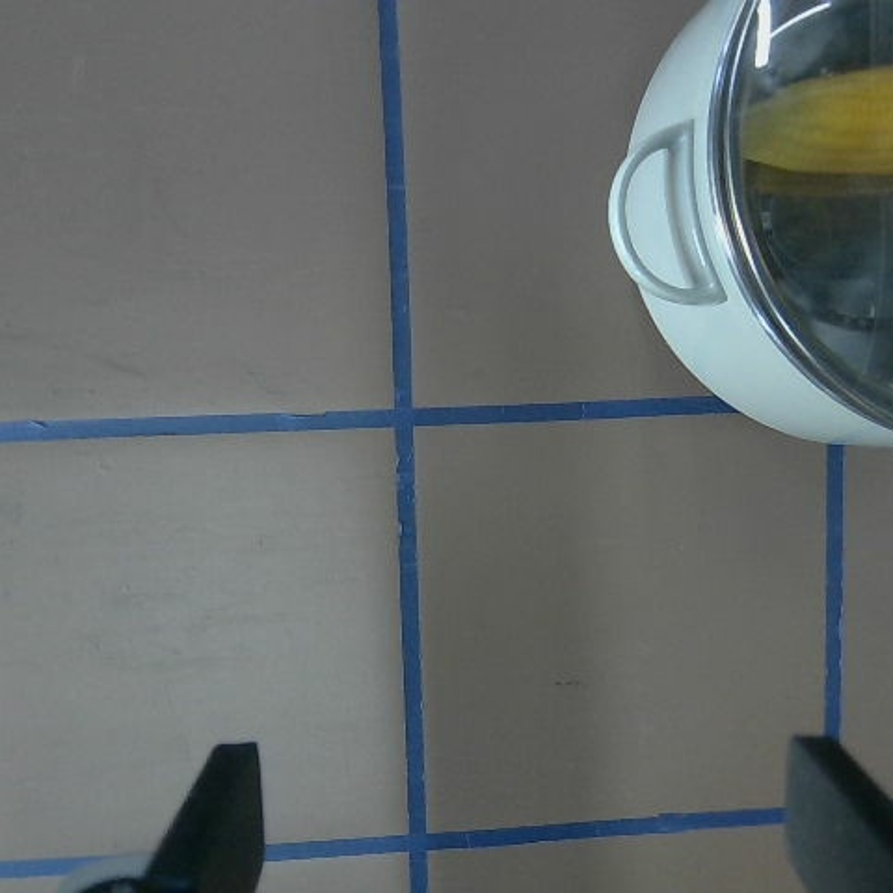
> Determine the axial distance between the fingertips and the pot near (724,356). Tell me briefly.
Roughly 22.2 centimeters.
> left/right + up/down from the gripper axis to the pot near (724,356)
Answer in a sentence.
It's 10.7 centimeters to the right and 7.5 centimeters up in the gripper's frame.
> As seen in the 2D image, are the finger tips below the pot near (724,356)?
Yes.
